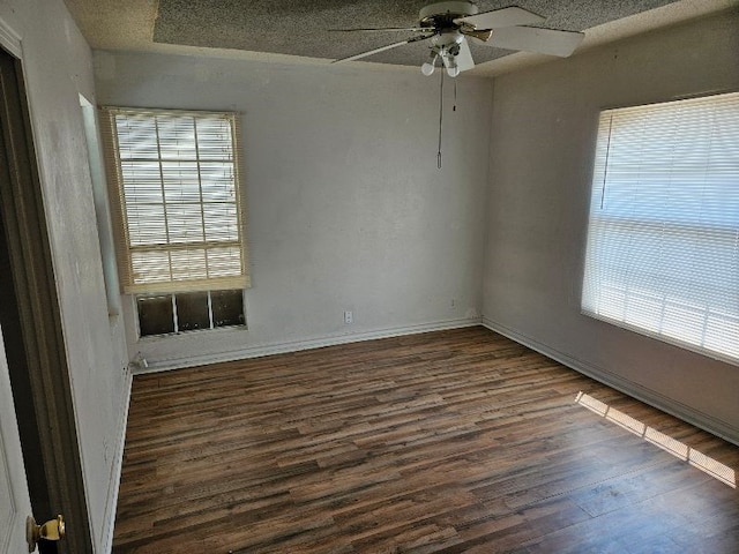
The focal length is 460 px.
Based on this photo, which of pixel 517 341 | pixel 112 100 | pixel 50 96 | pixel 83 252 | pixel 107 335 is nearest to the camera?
pixel 50 96

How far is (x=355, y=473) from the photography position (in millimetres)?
2604

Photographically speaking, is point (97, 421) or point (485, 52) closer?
point (97, 421)

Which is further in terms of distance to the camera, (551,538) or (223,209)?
(223,209)

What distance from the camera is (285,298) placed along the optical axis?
4.34 metres

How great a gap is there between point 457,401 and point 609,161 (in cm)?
216

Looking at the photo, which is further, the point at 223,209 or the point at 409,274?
the point at 409,274

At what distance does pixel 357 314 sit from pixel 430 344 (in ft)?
2.61

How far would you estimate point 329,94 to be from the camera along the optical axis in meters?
4.12

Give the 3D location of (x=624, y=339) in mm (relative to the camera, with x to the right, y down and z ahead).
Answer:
(1966, 486, 3539)

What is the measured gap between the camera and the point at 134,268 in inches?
148

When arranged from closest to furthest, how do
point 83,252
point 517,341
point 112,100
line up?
1. point 83,252
2. point 112,100
3. point 517,341

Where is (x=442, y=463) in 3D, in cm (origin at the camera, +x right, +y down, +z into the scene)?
(43, 110, 270)

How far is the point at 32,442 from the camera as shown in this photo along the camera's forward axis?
1604 millimetres

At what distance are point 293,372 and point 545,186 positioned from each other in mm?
2795

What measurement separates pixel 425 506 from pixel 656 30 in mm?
3365

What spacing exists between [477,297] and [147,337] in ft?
11.1

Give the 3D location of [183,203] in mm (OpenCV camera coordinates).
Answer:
(-1544, -607, 3795)

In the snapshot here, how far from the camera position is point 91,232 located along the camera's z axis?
2521 millimetres

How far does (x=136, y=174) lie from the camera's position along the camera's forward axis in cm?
362

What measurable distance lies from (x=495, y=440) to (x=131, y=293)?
3.04 m

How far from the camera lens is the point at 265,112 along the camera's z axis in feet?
12.9

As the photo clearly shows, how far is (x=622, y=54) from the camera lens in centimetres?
335
